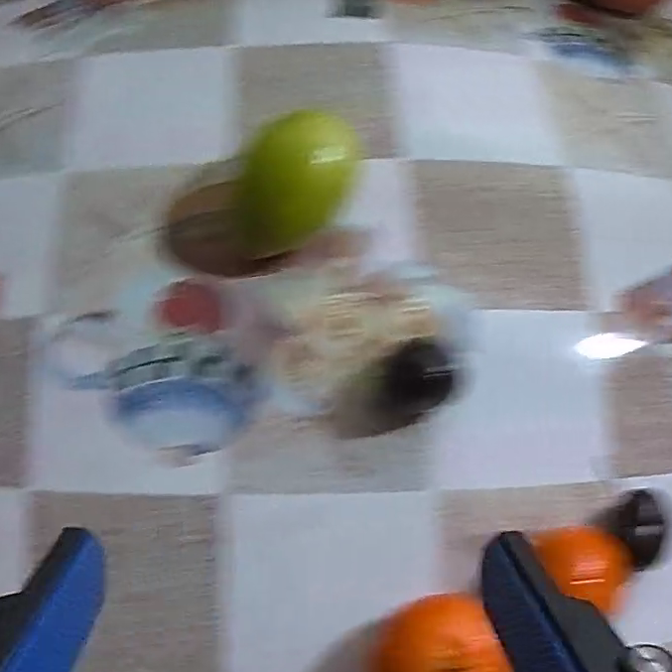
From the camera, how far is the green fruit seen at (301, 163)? 185 millimeters
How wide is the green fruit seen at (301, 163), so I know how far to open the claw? 35 millimeters
